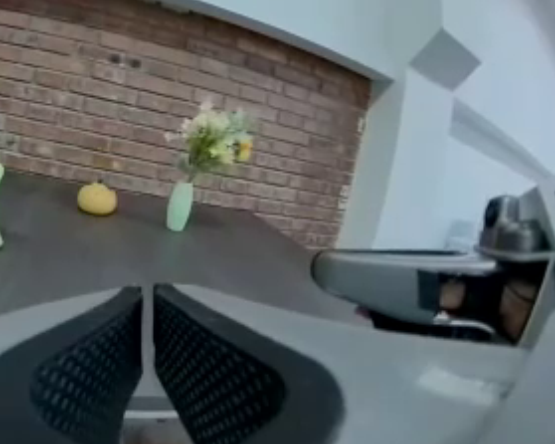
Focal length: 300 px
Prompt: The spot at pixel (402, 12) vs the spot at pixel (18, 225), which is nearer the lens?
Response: Pretty sure it's the spot at pixel (18, 225).

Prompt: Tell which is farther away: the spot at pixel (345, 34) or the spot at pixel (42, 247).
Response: That's the spot at pixel (345, 34).

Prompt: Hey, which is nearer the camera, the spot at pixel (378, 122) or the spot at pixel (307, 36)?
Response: The spot at pixel (307, 36) sits closer.

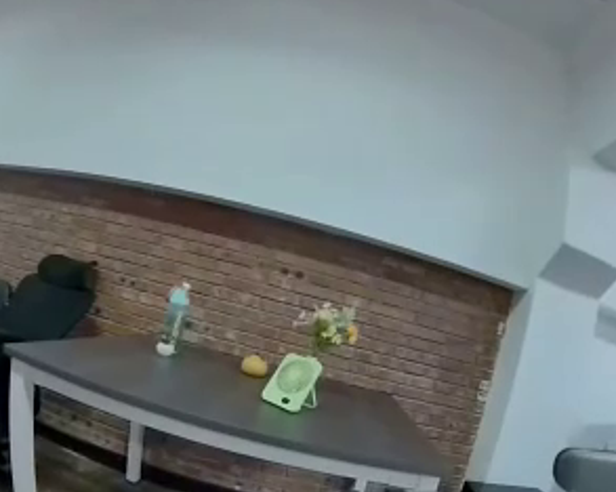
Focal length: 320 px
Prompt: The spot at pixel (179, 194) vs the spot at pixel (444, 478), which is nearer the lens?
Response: Pretty sure it's the spot at pixel (444, 478).

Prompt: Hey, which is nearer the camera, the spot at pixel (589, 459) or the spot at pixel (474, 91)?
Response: The spot at pixel (589, 459) sits closer.

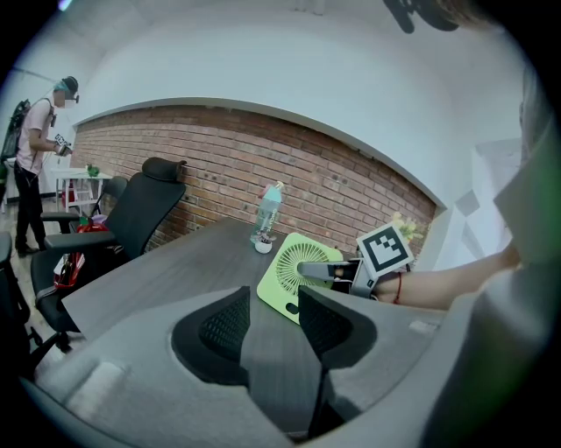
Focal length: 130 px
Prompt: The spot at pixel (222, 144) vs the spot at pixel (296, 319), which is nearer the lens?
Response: Pretty sure it's the spot at pixel (296, 319).

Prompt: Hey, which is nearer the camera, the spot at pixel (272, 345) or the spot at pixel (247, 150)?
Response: The spot at pixel (272, 345) sits closer.

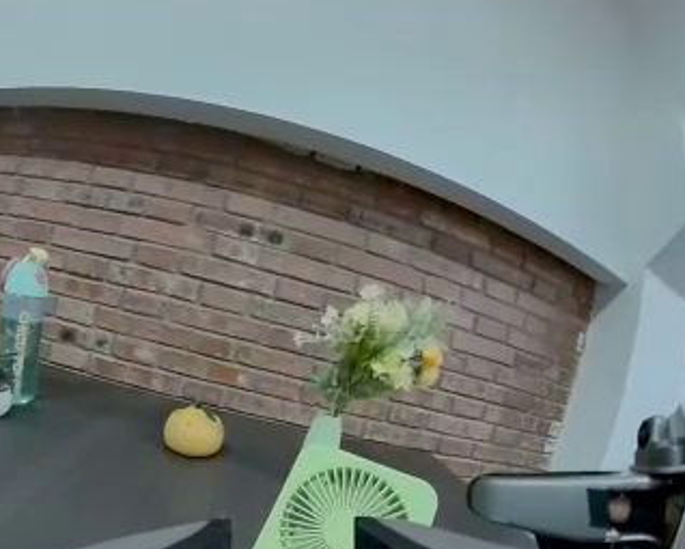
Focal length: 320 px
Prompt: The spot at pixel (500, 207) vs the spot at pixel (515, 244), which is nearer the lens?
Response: Pretty sure it's the spot at pixel (500, 207).

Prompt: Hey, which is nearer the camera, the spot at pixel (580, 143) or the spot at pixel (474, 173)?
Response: The spot at pixel (474, 173) sits closer.

